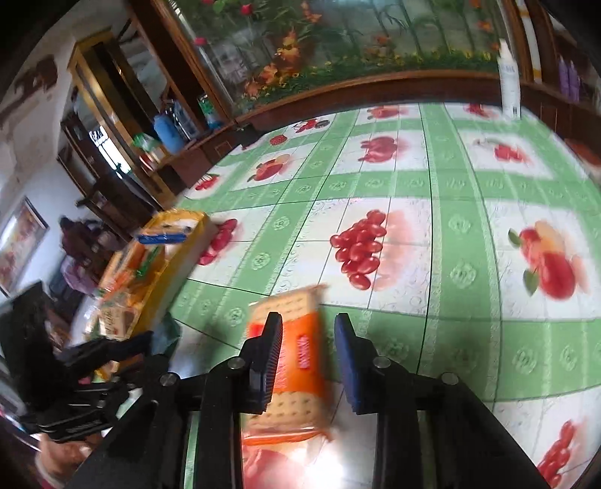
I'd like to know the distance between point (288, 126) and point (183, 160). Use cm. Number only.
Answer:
126.4
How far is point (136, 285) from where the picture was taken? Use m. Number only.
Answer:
0.249
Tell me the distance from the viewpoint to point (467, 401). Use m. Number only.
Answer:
0.053
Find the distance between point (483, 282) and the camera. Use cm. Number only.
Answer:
14.4
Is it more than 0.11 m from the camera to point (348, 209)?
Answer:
Yes
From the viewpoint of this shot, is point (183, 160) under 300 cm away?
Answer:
Yes
